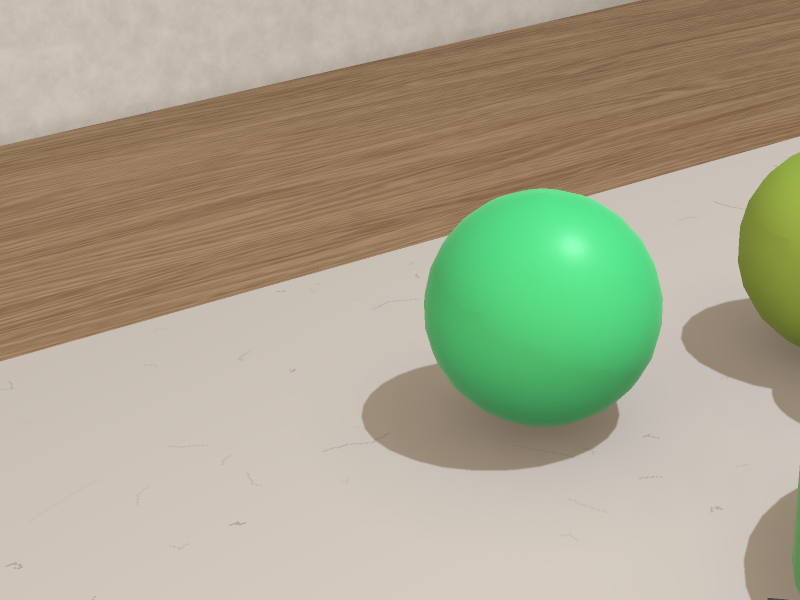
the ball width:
0.054 m
